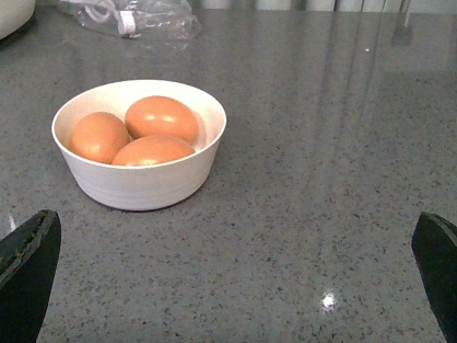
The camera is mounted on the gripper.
Please check if the fingers are aligned to the smooth orange-brown egg at (153,149) within 0.04 meters.
Nope
Distance of the round white bowl at (145,187) from the gripper fingertips in meters?
Looks like 0.169 meters.
What's the approach distance from the fingertips to the smooth orange-brown egg at (153,149) in meters?
I'd say 0.154 meters.
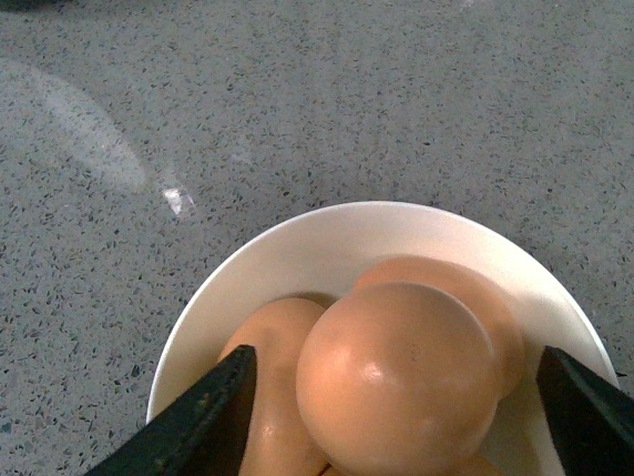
Please check if the fingers are aligned to the round white bowl at (316,252) within 0.05 meters.
Yep
Distance of the smooth orange-brown egg at (397,376) from the gripper fingertips in meters?
Looks like 0.021 meters.
What's the approach distance from the fingertips to the round white bowl at (316,252) in meters?
I'd say 0.044 meters.
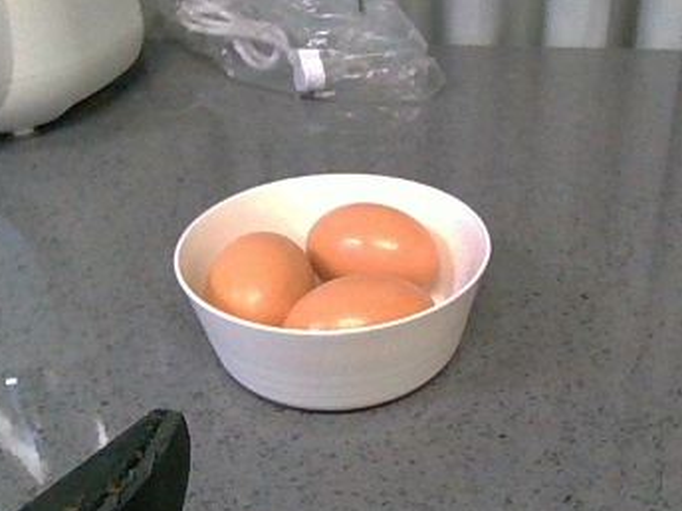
Please check if the fingers are aligned to the round white bowl at (343,369) within 0.05 meters.
Nope
Distance of the smooth orange-brown egg at (357,238) from the gripper fingertips in meters?
Looks like 0.227 meters.
What's the approach distance from the fingertips to the round white bowl at (343,369) in meters?
I'd say 0.134 meters.
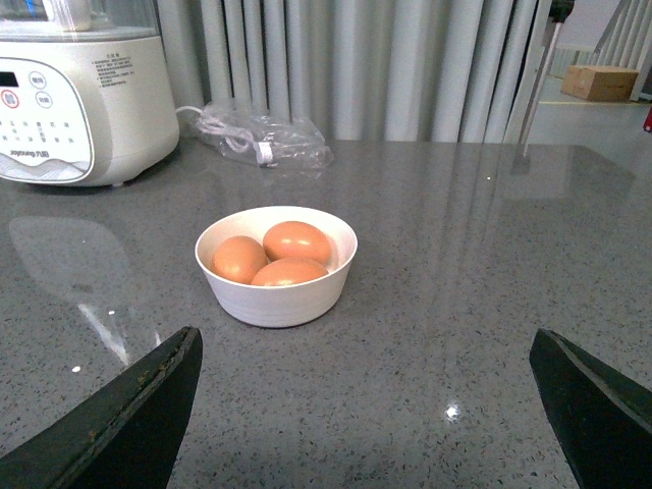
Distance of the round white bowl at (283,306) from the gripper fingertips in meters?
Looks like 0.169 meters.
What's the approach distance from the fingertips to the smooth orange-brown egg at (290,238) in meters?
I'd say 0.207 meters.
